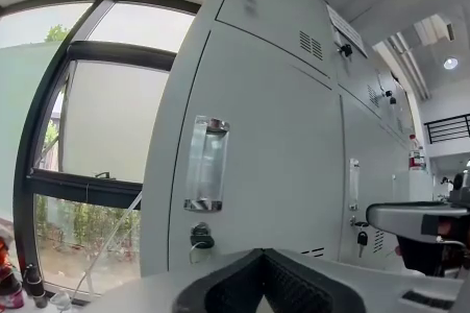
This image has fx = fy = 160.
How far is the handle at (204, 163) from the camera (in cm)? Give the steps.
Physical size ≈ 4.0 cm
Endpoints: (189, 162), (224, 166)
Apparent size = √((224 - 189)² + (166 - 162)²) = 35 px
Distance from the camera = focal length × physical size / apparent size = 160 × 4.0 / 35 = 18.3 cm
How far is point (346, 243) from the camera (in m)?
0.28
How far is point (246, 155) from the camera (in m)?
0.20
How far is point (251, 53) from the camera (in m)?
0.21
